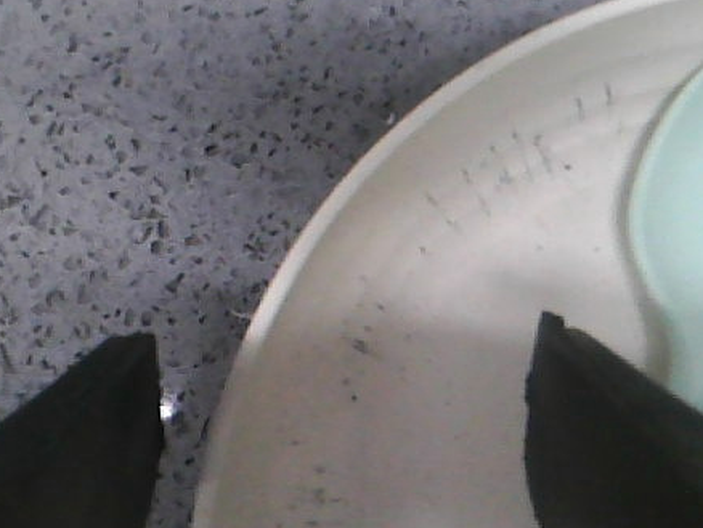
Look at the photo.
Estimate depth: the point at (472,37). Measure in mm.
About 155 mm from the camera.

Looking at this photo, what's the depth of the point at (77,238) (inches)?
About 6.0 in from the camera.

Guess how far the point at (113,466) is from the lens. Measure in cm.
Looks like 9.6 cm.

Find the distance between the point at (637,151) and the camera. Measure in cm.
It's about 15.2 cm away.

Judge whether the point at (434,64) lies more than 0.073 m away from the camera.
yep

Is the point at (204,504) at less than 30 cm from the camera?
yep

